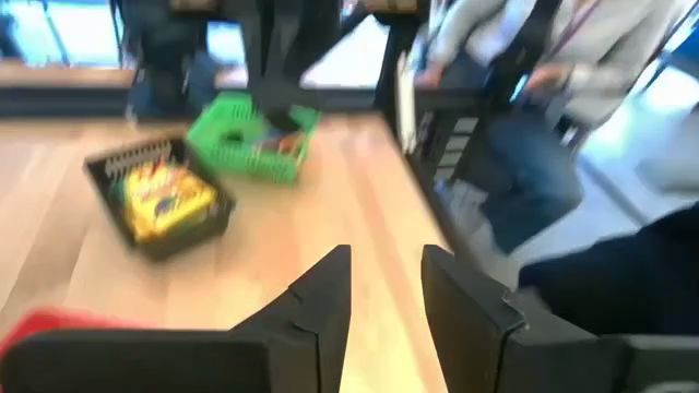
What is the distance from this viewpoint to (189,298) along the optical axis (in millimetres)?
361

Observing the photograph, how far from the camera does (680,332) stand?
0.666m

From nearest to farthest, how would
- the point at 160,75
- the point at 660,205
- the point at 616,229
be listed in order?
the point at 160,75, the point at 616,229, the point at 660,205

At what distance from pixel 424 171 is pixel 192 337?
541 millimetres

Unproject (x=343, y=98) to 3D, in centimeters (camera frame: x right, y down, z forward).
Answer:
(-1.7, -18.5, 64.5)

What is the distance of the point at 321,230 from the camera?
1.469 feet

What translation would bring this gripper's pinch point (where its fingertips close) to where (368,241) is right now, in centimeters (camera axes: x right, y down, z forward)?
(1.0, 3.4, 33.8)

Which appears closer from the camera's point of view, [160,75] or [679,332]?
[160,75]

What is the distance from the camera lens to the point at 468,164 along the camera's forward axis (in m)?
0.792

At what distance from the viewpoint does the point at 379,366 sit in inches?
13.48

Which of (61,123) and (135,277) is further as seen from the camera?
(61,123)

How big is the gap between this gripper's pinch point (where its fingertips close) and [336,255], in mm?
21

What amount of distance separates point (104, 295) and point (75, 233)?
96 millimetres

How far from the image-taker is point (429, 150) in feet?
2.408

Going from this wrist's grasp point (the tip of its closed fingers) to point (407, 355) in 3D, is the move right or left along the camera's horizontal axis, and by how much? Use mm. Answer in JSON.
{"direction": "right", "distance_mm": 45}

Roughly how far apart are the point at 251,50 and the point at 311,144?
13.73 inches

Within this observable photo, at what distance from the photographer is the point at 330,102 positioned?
0.633m

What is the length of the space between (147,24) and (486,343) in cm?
56.6

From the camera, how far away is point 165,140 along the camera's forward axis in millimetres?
448

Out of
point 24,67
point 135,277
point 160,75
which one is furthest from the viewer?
point 24,67

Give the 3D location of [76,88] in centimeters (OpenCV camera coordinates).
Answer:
(-43.8, -17.6, 55.4)

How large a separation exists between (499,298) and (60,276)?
440mm

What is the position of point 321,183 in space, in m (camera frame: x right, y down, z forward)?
(-0.045, -0.023, 0.507)

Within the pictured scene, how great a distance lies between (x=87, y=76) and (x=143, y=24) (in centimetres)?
20.6

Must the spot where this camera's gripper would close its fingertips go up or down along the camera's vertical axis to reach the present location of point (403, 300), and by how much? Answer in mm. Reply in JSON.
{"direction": "down", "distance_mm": 94}

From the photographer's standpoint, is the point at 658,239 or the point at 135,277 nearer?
the point at 135,277

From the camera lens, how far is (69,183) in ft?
1.447
